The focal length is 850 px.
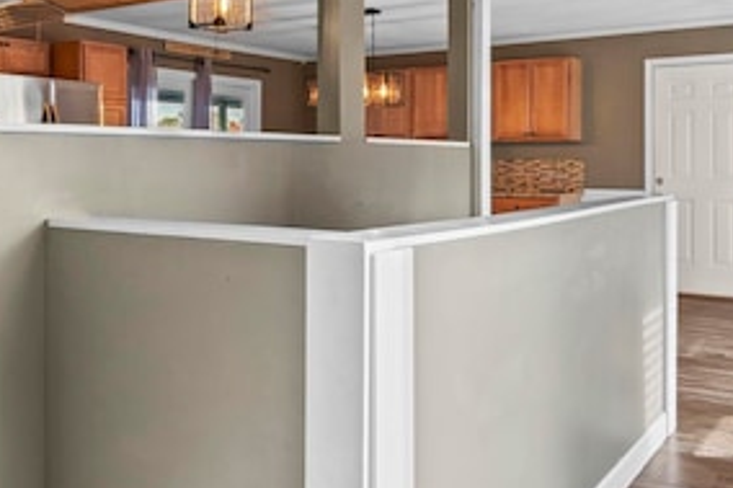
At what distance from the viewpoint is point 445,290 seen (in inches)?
72.1

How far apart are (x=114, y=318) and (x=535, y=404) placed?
1117 mm

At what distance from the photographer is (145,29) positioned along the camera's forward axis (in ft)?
24.7

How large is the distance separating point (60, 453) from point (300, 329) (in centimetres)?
89

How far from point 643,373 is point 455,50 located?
1913 millimetres

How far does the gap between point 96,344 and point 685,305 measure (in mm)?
5820

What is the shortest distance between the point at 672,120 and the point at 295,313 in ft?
21.2

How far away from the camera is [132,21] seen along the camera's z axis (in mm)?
7228

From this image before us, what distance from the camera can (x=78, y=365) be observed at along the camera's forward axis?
2.12 m

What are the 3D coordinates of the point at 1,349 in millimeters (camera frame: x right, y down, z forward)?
(-893, 252, 2086)

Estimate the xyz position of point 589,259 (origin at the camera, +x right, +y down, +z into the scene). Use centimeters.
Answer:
(70, 4, 269)

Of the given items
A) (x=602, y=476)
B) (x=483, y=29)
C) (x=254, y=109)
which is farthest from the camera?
(x=254, y=109)

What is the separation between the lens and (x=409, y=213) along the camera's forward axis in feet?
13.0

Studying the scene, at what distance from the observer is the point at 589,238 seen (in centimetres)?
268

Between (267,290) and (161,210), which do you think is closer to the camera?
(267,290)

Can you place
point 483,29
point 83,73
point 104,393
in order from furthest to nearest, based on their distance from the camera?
point 83,73
point 483,29
point 104,393

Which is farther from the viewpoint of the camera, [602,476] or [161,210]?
[602,476]

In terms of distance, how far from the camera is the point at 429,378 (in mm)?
1798

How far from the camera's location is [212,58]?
8308 mm

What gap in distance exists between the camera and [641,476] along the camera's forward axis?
3240 mm

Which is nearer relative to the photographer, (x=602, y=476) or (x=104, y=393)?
(x=104, y=393)

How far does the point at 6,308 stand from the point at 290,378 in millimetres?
825

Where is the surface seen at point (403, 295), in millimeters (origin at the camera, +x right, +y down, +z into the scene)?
(71, 95, 1654)
